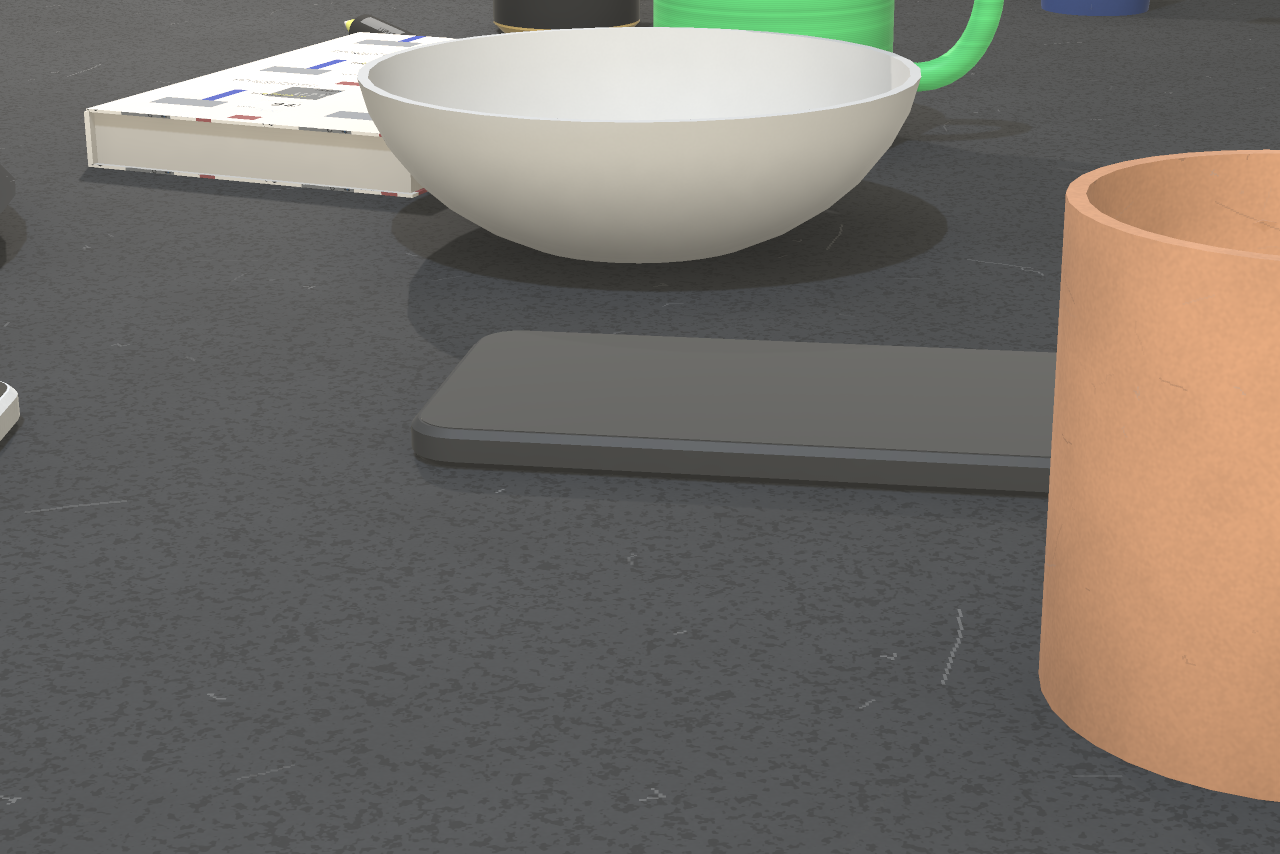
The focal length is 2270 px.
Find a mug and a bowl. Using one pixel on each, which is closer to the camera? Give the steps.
Mug: pixel (1169, 470), depth ≈ 32.0 cm
Bowl: pixel (639, 163), depth ≈ 57.0 cm
Compare the depths: 32.0 < 57.0
Answer: mug
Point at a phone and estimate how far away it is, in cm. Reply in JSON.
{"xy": [747, 412], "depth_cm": 47.0}
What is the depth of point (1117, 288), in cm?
32.2
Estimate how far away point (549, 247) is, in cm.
61.4
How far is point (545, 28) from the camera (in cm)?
99.0
